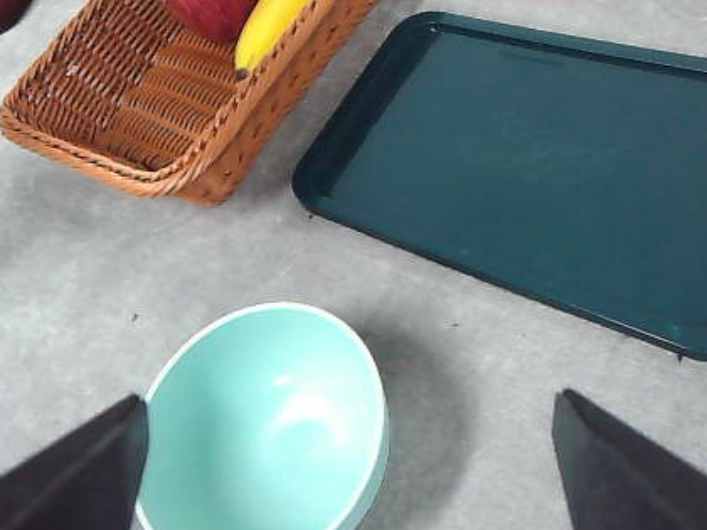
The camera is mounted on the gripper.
tip-to-teal bowl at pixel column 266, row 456 offset (mm; count right and up and forward as positive) = -42, -168, 209
sensor-to-dark tray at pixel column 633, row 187 distance (mm) = 386
L/R offset from the jaws to the dark tray (mm; count right as positive) = 143
